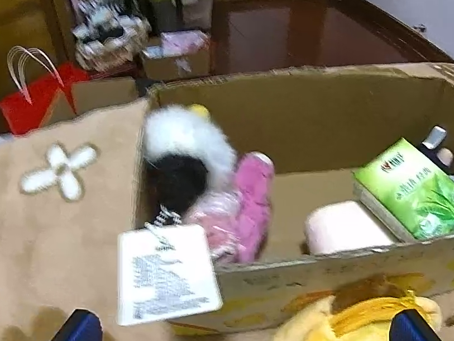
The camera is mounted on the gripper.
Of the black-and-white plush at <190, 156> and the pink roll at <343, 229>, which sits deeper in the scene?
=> The pink roll lies farther out.
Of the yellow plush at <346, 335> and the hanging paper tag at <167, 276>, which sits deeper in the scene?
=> The yellow plush lies farther out.
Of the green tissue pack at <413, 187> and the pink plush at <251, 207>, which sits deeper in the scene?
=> The pink plush lies farther out.
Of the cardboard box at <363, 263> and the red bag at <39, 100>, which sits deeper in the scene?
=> The red bag lies farther out.
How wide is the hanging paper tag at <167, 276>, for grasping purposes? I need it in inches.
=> Close to 1.6 inches.
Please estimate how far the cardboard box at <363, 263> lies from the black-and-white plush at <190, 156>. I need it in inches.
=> roughly 4.2 inches
